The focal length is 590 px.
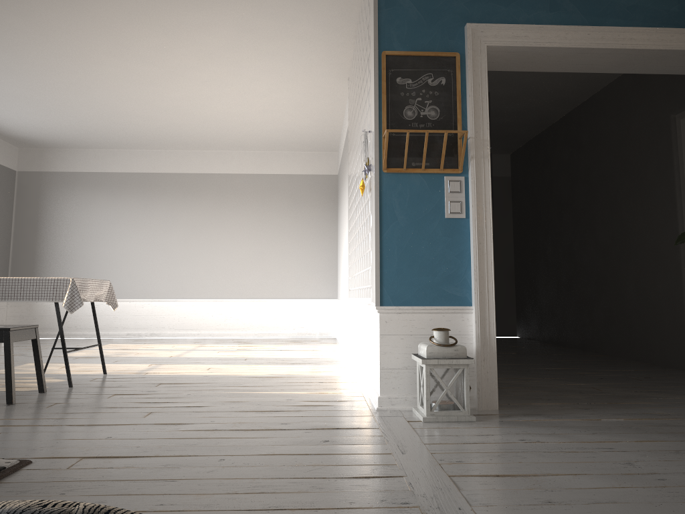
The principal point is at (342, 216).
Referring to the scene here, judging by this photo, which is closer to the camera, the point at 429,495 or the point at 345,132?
the point at 429,495

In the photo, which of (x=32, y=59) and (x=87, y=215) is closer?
(x=32, y=59)

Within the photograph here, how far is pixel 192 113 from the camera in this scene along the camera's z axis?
7691 millimetres

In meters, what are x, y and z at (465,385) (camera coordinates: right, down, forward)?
(0.66, 0.90, 3.16)

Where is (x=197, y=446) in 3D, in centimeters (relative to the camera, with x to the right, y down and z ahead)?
(-64, 101, 260)

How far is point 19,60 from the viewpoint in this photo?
596 centimetres

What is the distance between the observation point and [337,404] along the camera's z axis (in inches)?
142

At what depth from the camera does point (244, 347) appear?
295 inches

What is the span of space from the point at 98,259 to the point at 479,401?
7.55m

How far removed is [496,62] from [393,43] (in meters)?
0.77

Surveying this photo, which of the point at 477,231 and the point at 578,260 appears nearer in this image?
the point at 477,231

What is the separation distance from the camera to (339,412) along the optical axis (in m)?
3.36

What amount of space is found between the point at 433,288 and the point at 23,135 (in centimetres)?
759

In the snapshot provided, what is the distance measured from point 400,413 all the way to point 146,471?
153cm

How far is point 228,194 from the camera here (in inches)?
378

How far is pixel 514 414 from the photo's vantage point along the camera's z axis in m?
3.30

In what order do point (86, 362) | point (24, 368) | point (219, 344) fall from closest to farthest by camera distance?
point (24, 368)
point (86, 362)
point (219, 344)

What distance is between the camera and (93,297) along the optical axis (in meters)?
4.74

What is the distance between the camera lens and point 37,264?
9.30 m

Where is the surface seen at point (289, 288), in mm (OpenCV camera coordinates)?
(-849, 1153, 9447)

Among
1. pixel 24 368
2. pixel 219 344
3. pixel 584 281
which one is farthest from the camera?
pixel 219 344

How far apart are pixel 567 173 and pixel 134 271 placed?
659 centimetres

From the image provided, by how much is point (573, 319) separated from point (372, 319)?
452 cm
